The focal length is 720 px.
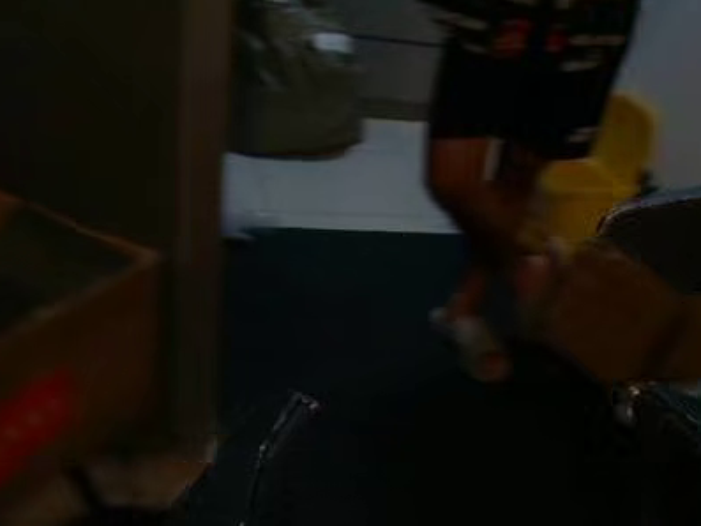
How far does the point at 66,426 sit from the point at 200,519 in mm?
607

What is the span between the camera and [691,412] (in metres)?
0.09

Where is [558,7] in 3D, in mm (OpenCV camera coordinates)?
(323, -393, 1118)

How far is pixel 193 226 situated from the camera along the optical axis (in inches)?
37.94

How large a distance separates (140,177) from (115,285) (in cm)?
32.6

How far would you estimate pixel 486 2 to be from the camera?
1.13m

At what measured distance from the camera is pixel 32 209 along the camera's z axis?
74.5 cm

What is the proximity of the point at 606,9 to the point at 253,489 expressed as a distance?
3.937 feet

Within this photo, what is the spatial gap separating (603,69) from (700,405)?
1208 mm

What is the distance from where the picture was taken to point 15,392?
22.23 inches

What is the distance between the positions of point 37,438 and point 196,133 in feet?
1.45

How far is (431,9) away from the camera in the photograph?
1.18m

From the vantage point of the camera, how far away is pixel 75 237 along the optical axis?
0.72 meters

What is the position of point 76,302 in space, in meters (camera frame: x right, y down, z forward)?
(-0.218, 0.033, 0.602)

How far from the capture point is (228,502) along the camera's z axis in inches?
3.09

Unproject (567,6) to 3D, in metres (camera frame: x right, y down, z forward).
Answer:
(0.336, -0.396, 1.116)

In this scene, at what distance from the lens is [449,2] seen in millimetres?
1153
